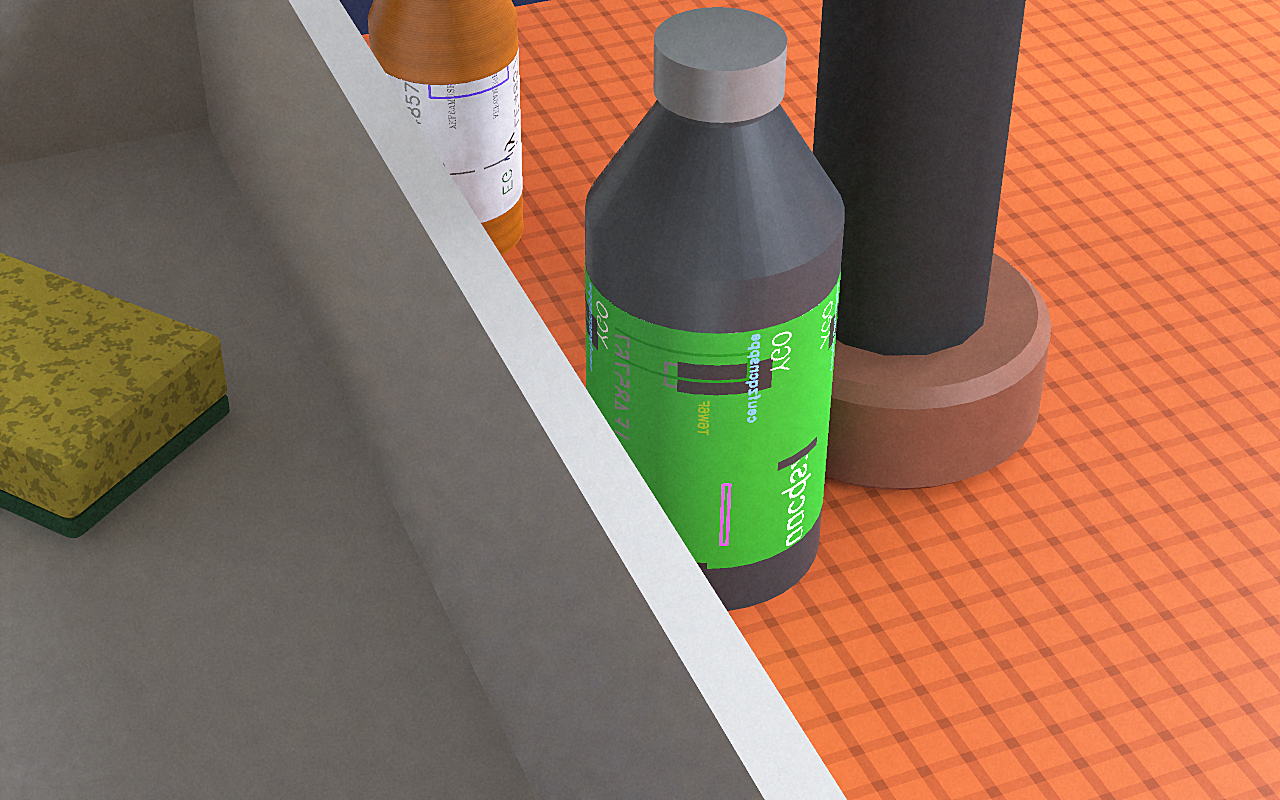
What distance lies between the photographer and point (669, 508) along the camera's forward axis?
53.3 cm

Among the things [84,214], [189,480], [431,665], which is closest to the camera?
[431,665]

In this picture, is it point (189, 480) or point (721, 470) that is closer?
point (721, 470)

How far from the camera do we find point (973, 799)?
1.652 feet

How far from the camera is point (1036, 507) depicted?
0.586 meters

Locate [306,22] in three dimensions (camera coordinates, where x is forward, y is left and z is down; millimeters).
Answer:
(548, 84, -95)

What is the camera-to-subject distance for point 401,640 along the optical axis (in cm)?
53.9

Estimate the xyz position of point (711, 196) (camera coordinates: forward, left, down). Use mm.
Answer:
(488, -16, -46)

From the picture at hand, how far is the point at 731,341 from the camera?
0.500m

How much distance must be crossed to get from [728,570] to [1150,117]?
294mm

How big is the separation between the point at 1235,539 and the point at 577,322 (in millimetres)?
202

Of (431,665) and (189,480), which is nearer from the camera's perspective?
(431,665)

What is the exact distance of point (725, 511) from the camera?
0.532 m

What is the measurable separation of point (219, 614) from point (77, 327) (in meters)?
0.102

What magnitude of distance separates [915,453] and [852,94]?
3.94 inches

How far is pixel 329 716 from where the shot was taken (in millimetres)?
519

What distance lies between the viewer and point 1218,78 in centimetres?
77.3

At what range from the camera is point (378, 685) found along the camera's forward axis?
1.729ft

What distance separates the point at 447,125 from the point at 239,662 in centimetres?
18.8

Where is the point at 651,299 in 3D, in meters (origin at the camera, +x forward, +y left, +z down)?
(0.498, -0.003, -0.023)

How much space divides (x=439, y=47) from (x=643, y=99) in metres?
0.143

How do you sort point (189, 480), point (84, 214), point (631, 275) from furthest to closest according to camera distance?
point (84, 214) > point (189, 480) > point (631, 275)
